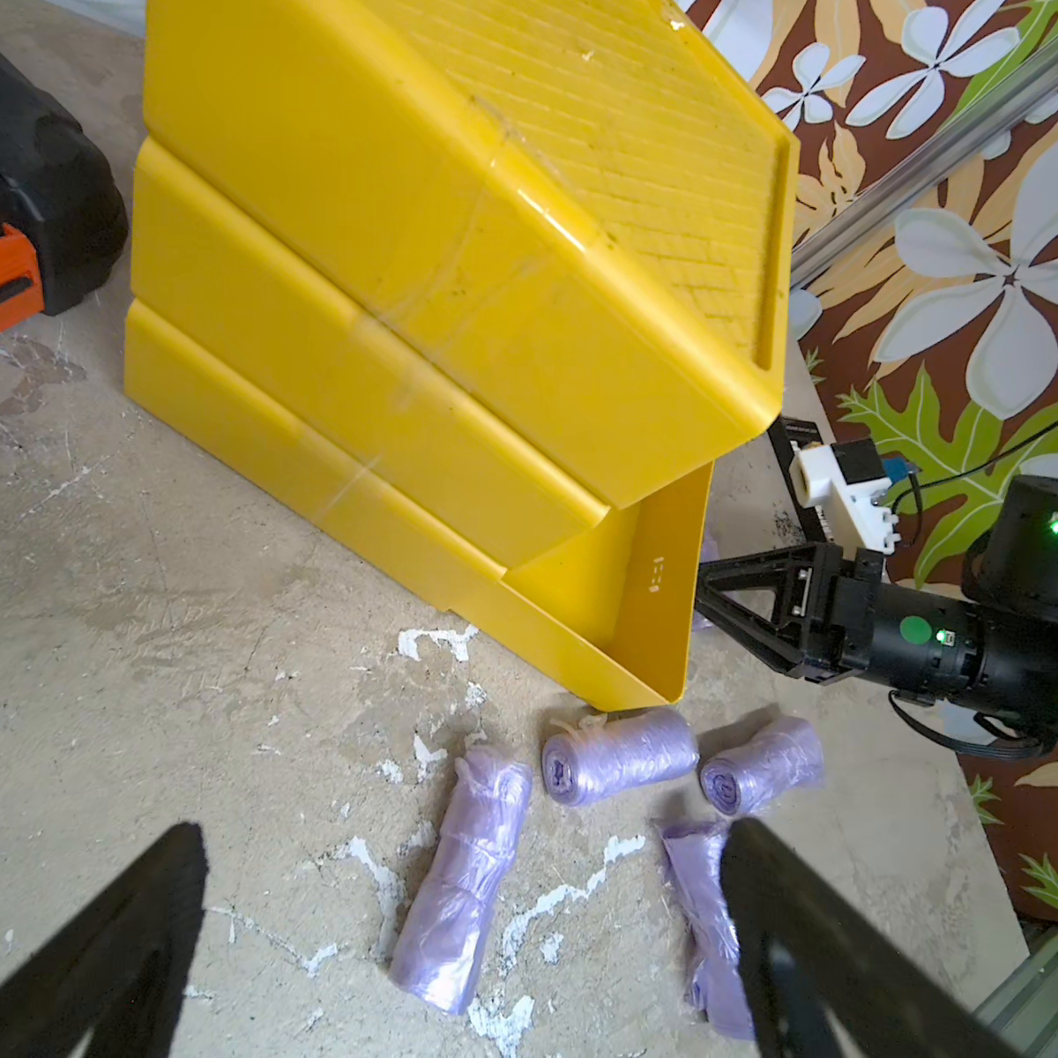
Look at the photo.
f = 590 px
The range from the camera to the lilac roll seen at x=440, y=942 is 10.4 inches.
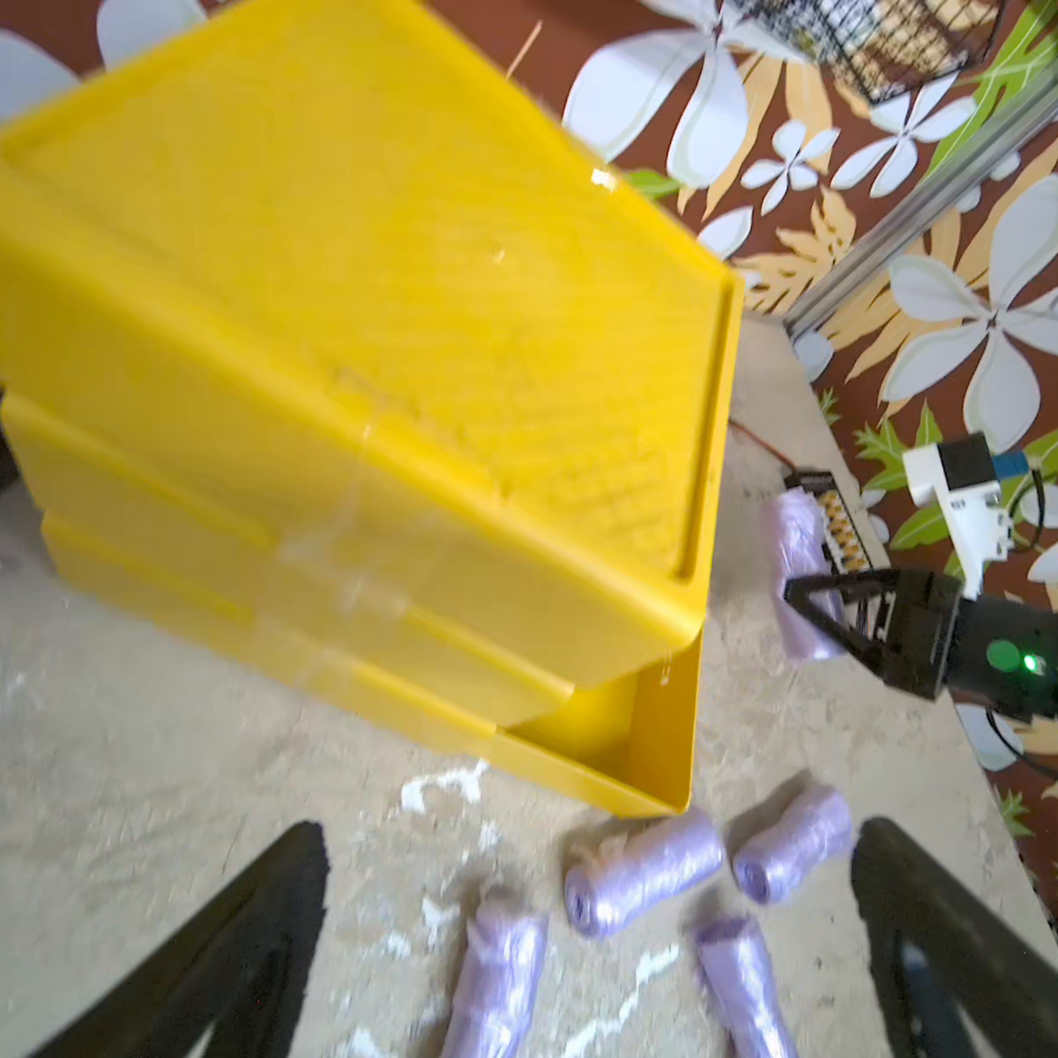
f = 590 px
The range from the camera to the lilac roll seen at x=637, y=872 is 13.3 inches.
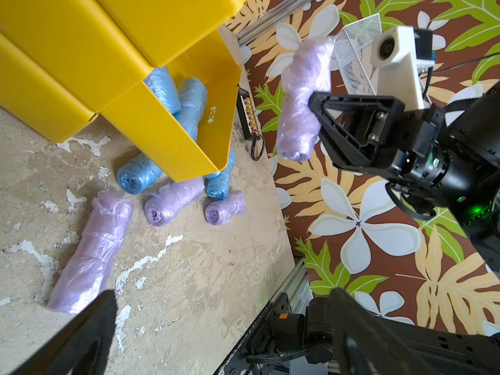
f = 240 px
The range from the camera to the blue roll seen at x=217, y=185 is 16.2 inches.
